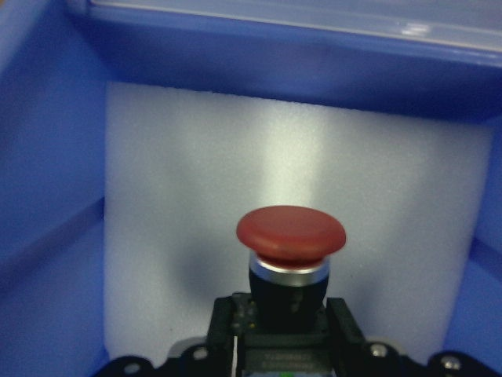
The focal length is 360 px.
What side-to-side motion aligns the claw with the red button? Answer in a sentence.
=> The sideways correction needed to align the end effector with the red button is 2 millimeters right.
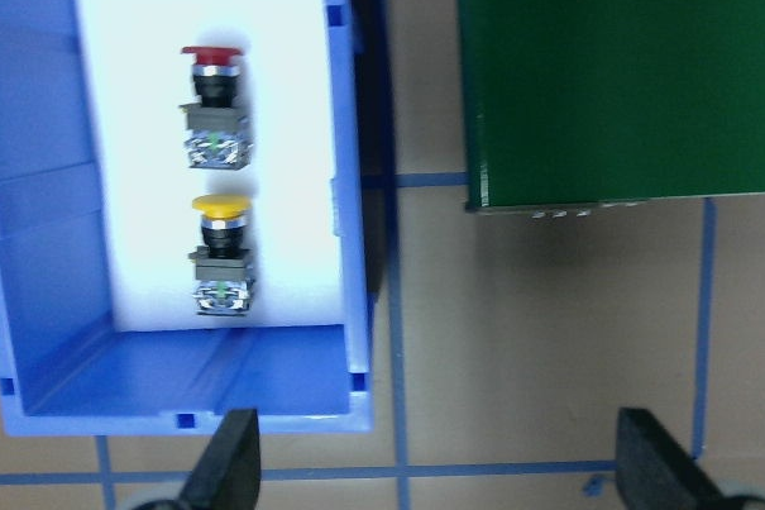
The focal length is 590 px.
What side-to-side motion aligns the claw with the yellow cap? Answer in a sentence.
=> The sideways correction needed to align the end effector with the yellow cap is 131 millimeters left.
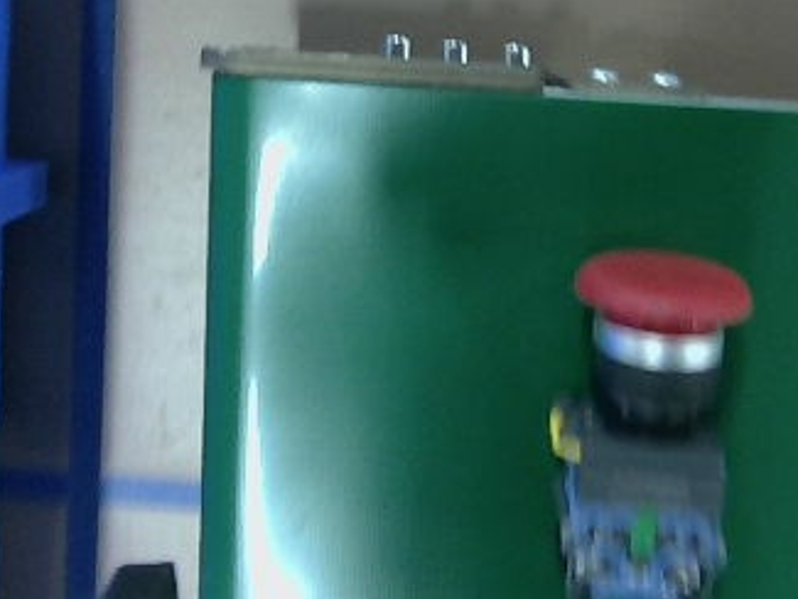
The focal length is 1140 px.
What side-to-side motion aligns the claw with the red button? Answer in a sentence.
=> The sideways correction needed to align the end effector with the red button is 37 millimeters right.
